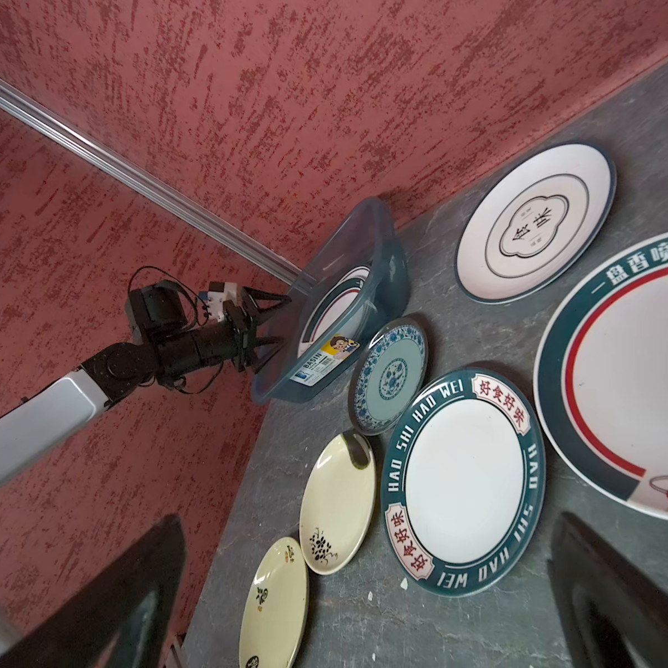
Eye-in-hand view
Suppose you drive the end effector forward by 300 mm. Would you still come up short of the teal-rimmed plate at column 462, row 490?
Answer:
nope
left shift needed to align gripper with the teal-rimmed plate at column 462, row 490?
Answer:
nope
